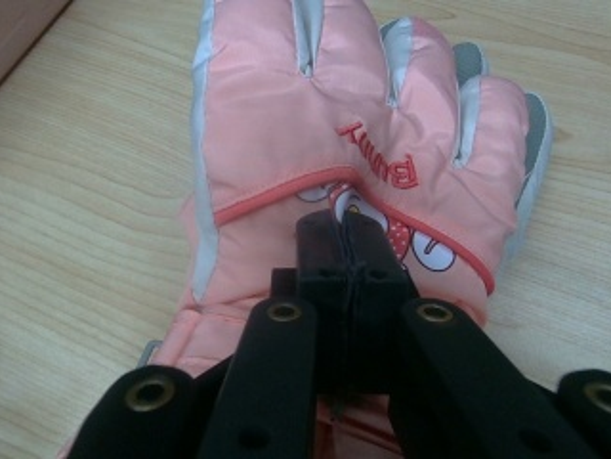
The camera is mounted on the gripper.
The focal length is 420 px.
[request] Can you tell me whether the top pink glove at x=346, y=123 or the surface at x=41, y=278 is closer to the camera? Return JSON.
[reply] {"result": "top pink glove at x=346, y=123"}
[request] Depth to the surface at x=262, y=194, please. Give it in cm. Return JSON.
[reply] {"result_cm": 10.7}
[request] Which is nearer to the camera, would you say: the surface at x=207, y=88 or the surface at x=20, y=148? Return JSON.
[reply] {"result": "surface at x=207, y=88"}
[request] Distance of the surface at x=298, y=152 from the lens? Give it in cm. Return JSON.
[reply] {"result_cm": 10.9}
